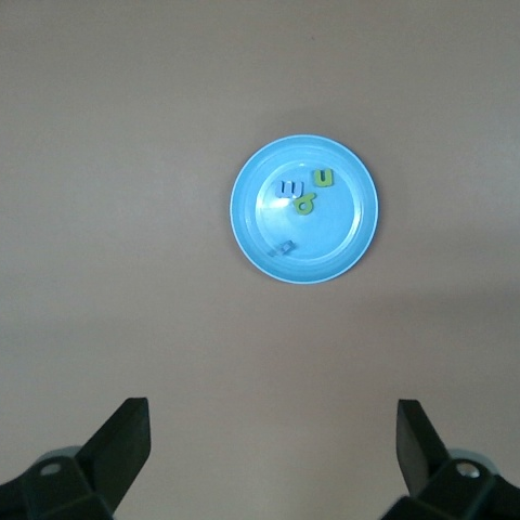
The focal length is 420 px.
Am I to the right of the blue plate at 303,199, meaning I should slide left?
no
Please report the distance between the lens and the blue plate at 303,199. [centimeters] Round it. Reply in plain English.
58 centimetres from the camera.
